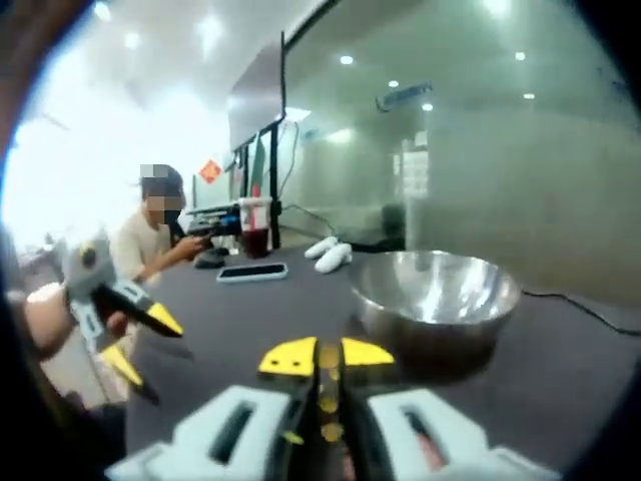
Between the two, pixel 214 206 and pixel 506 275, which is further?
pixel 214 206

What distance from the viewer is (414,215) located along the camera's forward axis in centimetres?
66.7

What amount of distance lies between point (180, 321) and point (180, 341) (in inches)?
2.31

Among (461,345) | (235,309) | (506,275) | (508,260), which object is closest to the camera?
(461,345)

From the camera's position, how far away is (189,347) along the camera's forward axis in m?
0.207

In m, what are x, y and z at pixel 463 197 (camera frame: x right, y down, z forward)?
(0.381, -0.127, 0.501)

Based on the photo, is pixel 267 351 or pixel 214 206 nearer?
pixel 267 351

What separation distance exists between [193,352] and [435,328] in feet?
0.872

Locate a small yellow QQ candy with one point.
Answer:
(328, 357)

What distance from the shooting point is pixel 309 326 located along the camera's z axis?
0.280 m

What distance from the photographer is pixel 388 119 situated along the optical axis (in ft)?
2.152

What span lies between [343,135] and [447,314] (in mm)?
877

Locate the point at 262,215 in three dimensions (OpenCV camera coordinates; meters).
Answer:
(-0.199, -0.082, 0.618)

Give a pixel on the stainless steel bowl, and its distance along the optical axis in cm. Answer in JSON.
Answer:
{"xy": [438, 292], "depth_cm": 25.9}

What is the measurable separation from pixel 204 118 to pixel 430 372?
4036 mm

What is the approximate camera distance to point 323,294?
0.383 meters

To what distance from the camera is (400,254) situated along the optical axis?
0.300m

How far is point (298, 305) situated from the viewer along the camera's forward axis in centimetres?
34.3

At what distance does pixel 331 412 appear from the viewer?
13.8 centimetres
